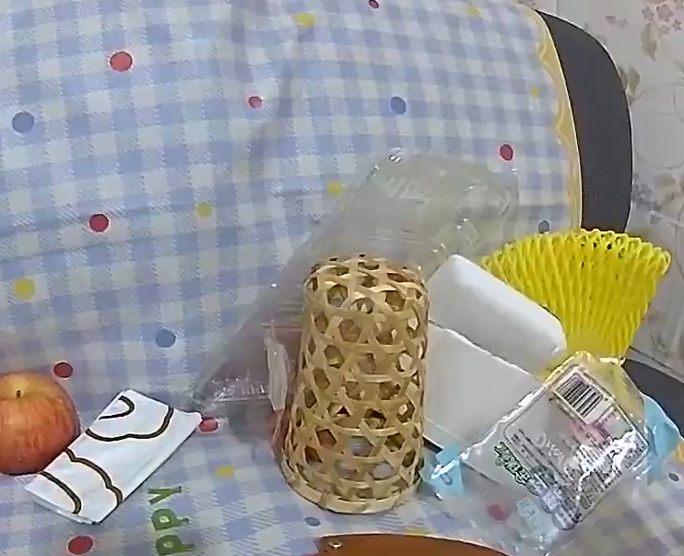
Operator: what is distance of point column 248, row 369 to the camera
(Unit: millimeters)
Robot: 445 millimeters.
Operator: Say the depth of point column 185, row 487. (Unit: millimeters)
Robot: 331 millimeters.
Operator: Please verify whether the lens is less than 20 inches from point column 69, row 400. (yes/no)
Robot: Yes.
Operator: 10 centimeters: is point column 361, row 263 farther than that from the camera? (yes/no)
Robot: Yes.
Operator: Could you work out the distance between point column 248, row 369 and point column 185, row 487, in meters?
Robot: 0.130 meters.
